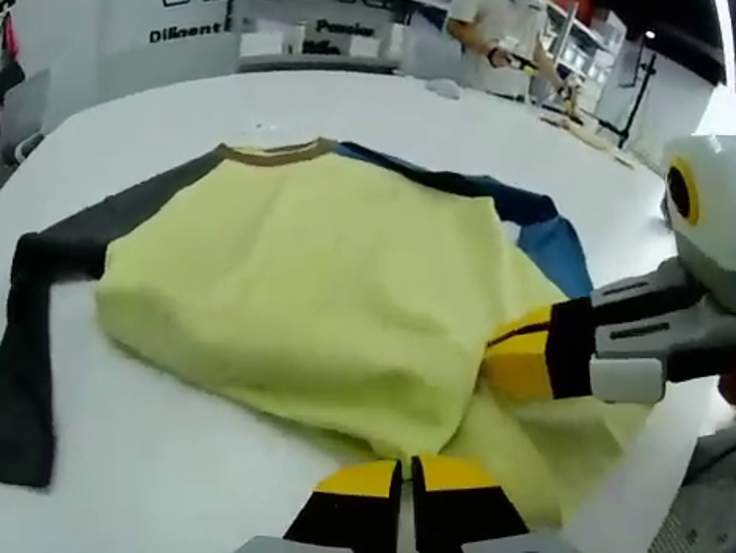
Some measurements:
Q: Say which is nearer to the lens: point column 637, row 102 or point column 590, row 340. Format: JSON
A: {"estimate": "point column 590, row 340"}
Q: Am I right that point column 675, row 385 is closer to the camera than point column 278, row 82, or not? Format: JSON
A: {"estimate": true}
Q: How far into the scene is point column 485, row 305, counting from the camera? (in inches) A rough figure will do. Format: JSON
A: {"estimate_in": 8}
Q: How far back from the lens is point column 622, row 153? (in inches) A rough figure will do. Format: JSON
A: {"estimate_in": 49}
Q: Say the depth of point column 314, row 258. (in inches) A rough figure will do. Format: JSON
A: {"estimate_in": 9}
Q: How much is the distance from point column 314, row 258 to point column 637, row 102? (in inches) A rough figure will do. Format: JSON
A: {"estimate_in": 94}
Q: Distance, point column 622, row 153 to point column 590, row 340? (in inches) A rough figure will do. Format: JSON
A: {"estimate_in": 69}
